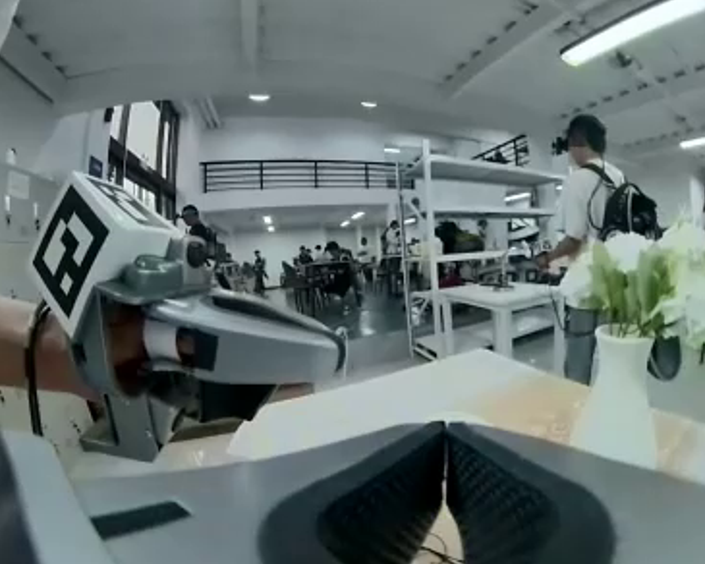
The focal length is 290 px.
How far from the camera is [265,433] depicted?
0.516 metres

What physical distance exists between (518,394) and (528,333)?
2.642 meters

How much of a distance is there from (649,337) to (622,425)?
0.094 meters

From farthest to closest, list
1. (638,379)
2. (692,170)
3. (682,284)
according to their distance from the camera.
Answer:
(692,170)
(638,379)
(682,284)

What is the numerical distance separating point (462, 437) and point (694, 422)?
0.501 m

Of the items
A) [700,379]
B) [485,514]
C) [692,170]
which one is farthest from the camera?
[692,170]

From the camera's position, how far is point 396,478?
0.075 meters

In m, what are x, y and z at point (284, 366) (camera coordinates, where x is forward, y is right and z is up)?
(0.155, -0.036, -0.043)

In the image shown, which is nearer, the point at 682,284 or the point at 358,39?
the point at 682,284

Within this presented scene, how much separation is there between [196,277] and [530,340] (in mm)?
3306

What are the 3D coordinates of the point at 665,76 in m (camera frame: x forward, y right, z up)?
(1.478, 3.107, 2.328)

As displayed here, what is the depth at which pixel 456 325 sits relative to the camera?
319.1 centimetres

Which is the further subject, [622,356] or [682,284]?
[622,356]

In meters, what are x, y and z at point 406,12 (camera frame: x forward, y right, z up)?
(1.733, 0.249, 2.056)

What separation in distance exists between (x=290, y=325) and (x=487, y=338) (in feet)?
9.472

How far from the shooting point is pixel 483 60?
2.068 metres

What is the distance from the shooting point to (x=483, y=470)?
0.072 metres

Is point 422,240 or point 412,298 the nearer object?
point 422,240

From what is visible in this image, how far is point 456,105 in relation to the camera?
281.7cm

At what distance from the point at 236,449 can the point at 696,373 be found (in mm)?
2982

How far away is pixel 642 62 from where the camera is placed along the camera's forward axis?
146.7 cm

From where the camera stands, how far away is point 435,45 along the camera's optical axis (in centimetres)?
208.1

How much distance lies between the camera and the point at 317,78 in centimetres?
246.5
